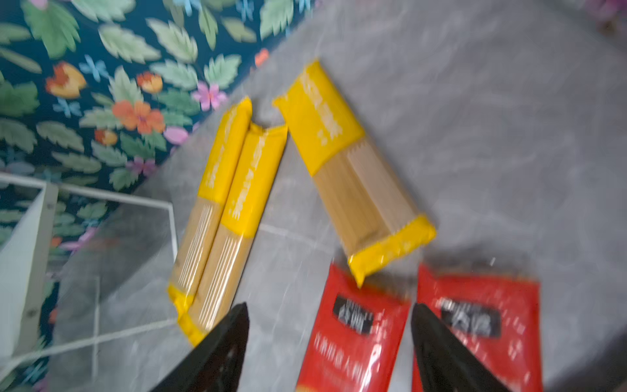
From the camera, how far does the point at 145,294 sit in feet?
1.37

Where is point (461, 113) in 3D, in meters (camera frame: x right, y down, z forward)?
(0.139, -0.074, 0.229)

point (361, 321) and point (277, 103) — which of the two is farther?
point (277, 103)

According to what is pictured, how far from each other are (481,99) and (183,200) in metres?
0.50

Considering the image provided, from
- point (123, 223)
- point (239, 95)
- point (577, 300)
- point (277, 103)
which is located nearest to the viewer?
point (577, 300)

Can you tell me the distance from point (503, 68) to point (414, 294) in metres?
0.23

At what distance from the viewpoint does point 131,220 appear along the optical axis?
1.676ft

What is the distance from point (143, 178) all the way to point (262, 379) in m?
0.54

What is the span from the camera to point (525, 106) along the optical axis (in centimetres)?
20.4

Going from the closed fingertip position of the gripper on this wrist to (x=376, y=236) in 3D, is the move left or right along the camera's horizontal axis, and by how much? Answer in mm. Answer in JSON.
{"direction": "right", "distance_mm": 48}

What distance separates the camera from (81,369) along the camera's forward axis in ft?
1.51

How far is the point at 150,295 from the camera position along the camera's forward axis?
40.9 centimetres

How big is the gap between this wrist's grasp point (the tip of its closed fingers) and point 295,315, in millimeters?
197

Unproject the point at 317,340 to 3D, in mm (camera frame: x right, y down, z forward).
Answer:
(-11, 144, 223)

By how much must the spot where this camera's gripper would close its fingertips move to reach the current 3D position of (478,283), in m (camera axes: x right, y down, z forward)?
(0.117, 0.019, 0.077)

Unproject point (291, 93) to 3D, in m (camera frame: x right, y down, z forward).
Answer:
(-0.054, -0.131, 0.319)

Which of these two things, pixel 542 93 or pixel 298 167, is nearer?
pixel 542 93

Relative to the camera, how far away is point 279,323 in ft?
0.89

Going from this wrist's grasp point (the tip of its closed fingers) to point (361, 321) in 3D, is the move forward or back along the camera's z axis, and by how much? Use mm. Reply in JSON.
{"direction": "forward", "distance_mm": 110}

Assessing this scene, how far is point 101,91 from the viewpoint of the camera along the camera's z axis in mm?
383

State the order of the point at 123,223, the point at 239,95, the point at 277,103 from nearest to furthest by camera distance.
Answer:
the point at 277,103 → the point at 239,95 → the point at 123,223

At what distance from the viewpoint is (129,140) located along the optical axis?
46.9 centimetres

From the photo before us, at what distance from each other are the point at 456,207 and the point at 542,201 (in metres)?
0.06

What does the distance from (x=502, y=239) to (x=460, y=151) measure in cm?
8.5

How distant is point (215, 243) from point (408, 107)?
31.5 centimetres

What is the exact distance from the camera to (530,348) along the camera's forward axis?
15.5 centimetres

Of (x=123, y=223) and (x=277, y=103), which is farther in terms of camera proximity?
(x=123, y=223)
